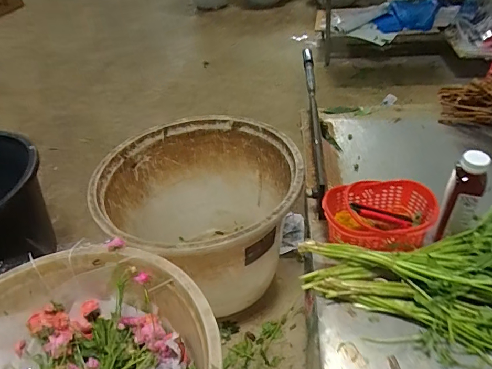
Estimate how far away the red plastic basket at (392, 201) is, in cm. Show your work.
Edge pixels: (323, 213), (439, 213)
True span: about 22.0 cm
Span in the image = 439 - 323 = 116 px
Focal length: about 390 px
Depth = focal length * true span / span in the image = 390 * 22.0 / 116 = 74.0 cm
